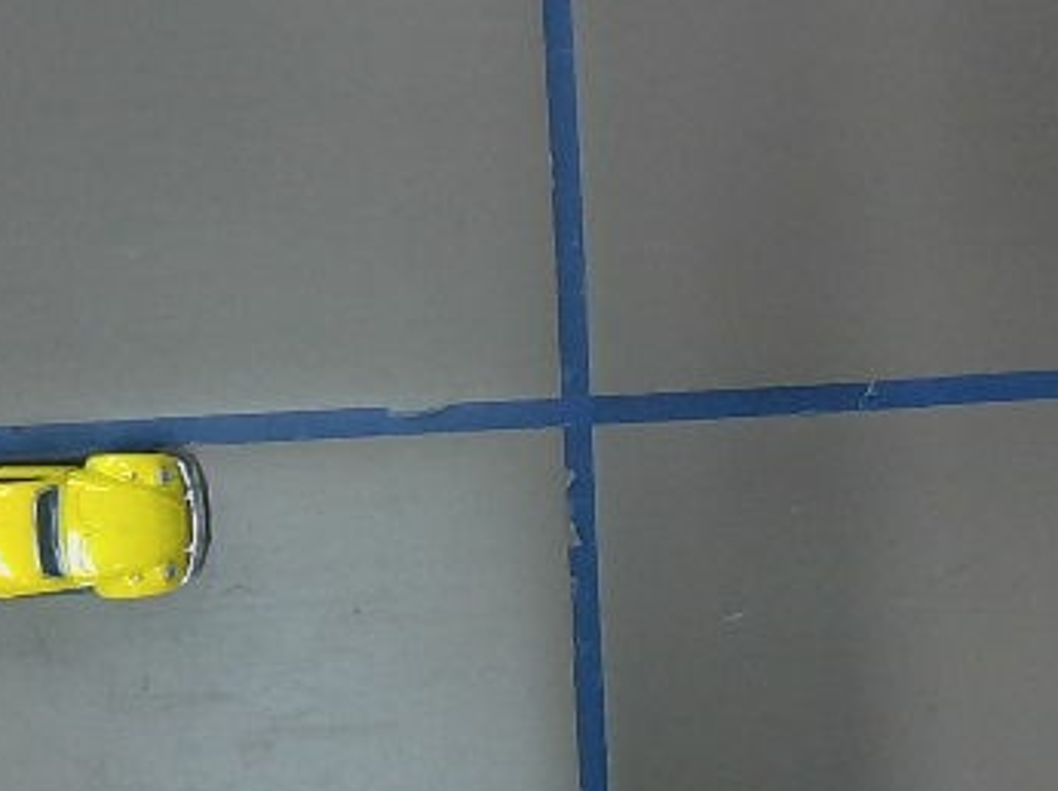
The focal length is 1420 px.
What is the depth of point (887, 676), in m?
0.499
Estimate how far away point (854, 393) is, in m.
0.494
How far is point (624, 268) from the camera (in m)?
0.489
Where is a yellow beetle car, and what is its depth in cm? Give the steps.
Pixel: (111, 525)
Opposite edges: (26, 467), (31, 593)
Apparent size = √((31 - 26)² + (593 - 467)²) = 126 px
Actual size ≈ 4.1 cm
Distance = focal length · actual size / apparent size = 1420 · 4.1 / 126 = 46.2 cm
